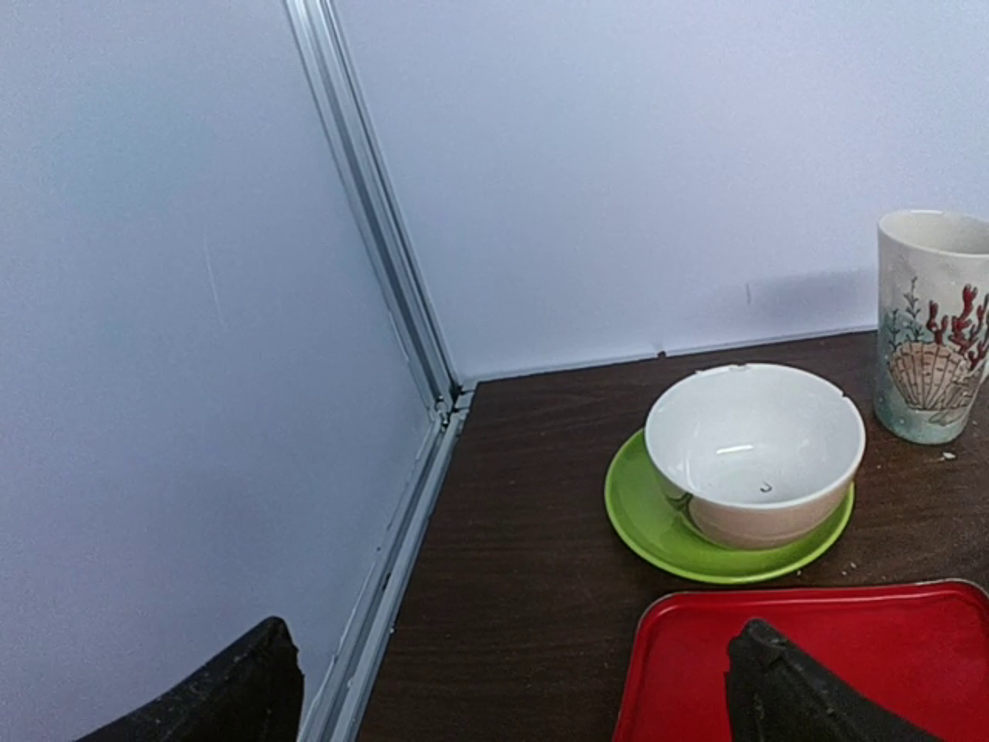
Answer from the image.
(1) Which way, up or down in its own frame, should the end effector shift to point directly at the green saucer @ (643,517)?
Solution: In the gripper frame, the vertical direction toward the green saucer @ (643,517) is down.
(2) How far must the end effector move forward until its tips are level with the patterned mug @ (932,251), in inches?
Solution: About 6.3 in along the axis.
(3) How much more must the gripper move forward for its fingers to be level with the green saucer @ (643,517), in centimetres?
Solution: Roughly 17.1 cm ahead of the tips.
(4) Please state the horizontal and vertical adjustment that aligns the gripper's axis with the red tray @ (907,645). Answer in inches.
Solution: The alignment correction needed for the red tray @ (907,645) in the gripper frame is 7.5 in to the right and 3.9 in down.
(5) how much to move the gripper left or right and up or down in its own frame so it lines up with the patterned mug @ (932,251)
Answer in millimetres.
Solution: You'd move 227 mm to the right and 67 mm up.
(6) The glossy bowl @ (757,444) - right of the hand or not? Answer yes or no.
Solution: yes
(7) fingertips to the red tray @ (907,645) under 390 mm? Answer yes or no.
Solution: yes
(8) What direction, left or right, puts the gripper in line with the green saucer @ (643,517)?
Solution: Pretty sure it's right.
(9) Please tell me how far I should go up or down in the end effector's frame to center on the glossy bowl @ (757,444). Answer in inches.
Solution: The up/down offset of the glossy bowl @ (757,444) from the tool axis, in gripper coordinates, is 2.5 in down.
